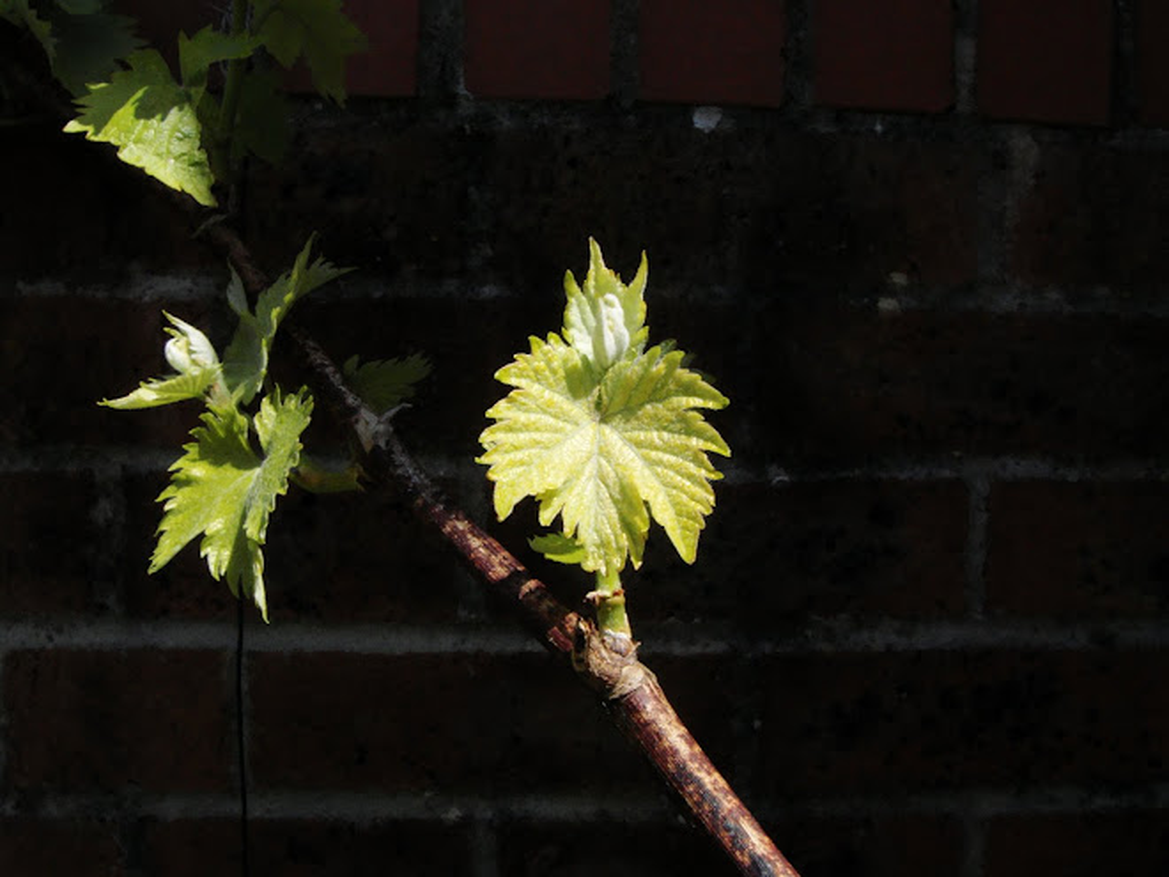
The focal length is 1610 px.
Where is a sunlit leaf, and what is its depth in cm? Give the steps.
Location: (232, 491)
Opposite edges: (208, 567), (277, 392)
Apparent size = sqrt((277 - 208)^2 + (567 - 392)^2) = 188 px
Physical size: about 6.1 cm
Distance from the camera = focal length * physical size / apparent size = 1610 * 6.1 / 188 = 52.2 cm
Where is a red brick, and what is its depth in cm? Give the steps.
Location: (452, 725)
Opposite edges: (254, 721), (725, 729)
Apparent size = sqrt((725 - 254)^2 + (729 - 721)^2) = 471 px
Physical size: about 19.9 cm
Distance from the camera = focal length * physical size / apparent size = 1610 * 19.9 / 471 = 68.0 cm
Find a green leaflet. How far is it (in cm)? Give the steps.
Location: (604, 436)
Opposite edges: (594, 245), (633, 564)
Apparent size = sqrt((633 - 594)^2 + (564 - 245)^2) = 321 px
Physical size: about 9.5 cm
Distance from the camera = focal length * physical size / apparent size = 1610 * 9.5 / 321 = 47.6 cm
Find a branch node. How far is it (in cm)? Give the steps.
Location: (608, 661)
Opposite edges: (576, 631), (638, 688)
Apparent size = sqrt((638 - 576)^2 + (688 - 631)^2) = 84 px
Physical size: about 2.5 cm
Distance from the camera = focal length * physical size / apparent size = 1610 * 2.5 / 84 = 47.9 cm
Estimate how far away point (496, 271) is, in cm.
66.5
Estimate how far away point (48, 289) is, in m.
0.664
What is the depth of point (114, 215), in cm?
66.4
